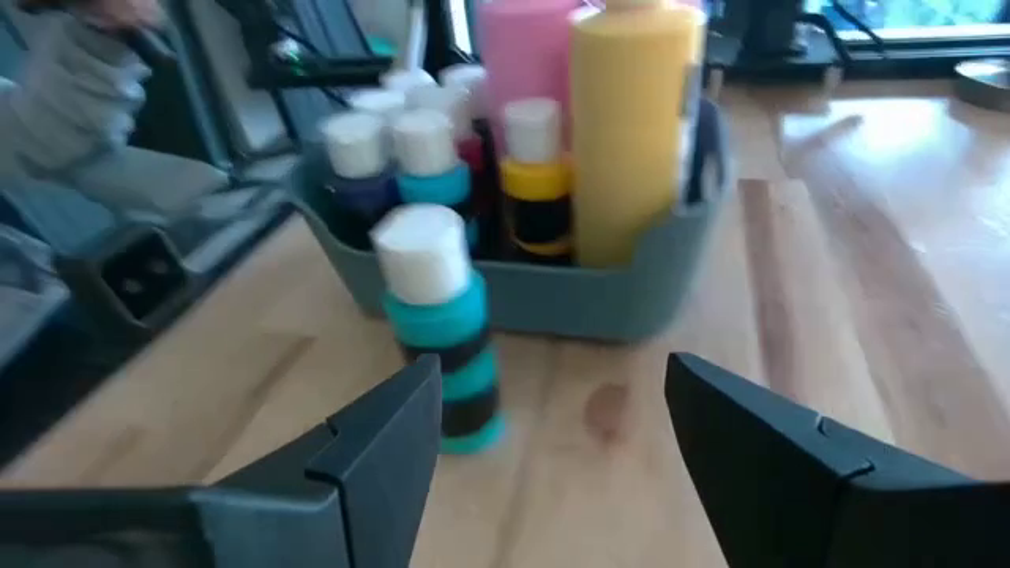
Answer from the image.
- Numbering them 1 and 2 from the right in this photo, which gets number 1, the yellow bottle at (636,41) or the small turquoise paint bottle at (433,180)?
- The yellow bottle
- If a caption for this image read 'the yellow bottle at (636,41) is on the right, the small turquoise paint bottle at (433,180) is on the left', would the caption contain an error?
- No
